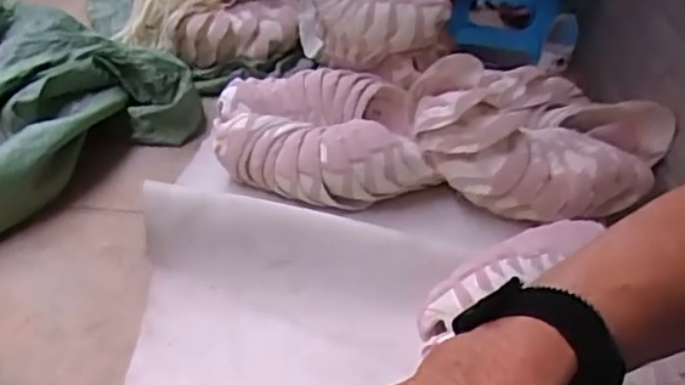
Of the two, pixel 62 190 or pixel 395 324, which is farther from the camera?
pixel 62 190

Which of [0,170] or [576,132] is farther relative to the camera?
[576,132]

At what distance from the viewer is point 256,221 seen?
106.7cm

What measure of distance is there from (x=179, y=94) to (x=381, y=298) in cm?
71.8

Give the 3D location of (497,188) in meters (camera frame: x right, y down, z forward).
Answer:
(0.263, -0.006, 1.206)

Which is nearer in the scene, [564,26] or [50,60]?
[50,60]

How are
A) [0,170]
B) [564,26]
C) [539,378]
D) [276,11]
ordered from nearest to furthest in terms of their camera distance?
[539,378], [0,170], [564,26], [276,11]

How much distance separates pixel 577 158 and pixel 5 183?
0.989 meters

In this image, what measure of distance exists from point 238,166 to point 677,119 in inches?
31.02

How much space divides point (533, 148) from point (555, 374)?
1.012 meters

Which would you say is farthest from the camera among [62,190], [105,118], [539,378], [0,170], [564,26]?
[564,26]

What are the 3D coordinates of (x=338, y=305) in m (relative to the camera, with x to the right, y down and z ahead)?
(-0.009, 0.164, 0.990)

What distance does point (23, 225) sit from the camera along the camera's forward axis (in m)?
1.177

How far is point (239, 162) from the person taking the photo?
4.087ft

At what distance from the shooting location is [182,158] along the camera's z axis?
1.450 metres

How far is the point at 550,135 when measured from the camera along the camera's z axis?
4.188ft

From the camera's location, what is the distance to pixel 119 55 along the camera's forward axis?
1414 mm

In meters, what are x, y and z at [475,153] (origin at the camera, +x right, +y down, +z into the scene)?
(0.225, -0.066, 1.202)

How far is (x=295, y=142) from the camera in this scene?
4.057ft

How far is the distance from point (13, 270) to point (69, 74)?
17.34 inches

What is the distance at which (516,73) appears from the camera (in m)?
1.369

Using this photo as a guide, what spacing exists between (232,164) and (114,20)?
1091 mm

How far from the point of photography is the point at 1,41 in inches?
55.03
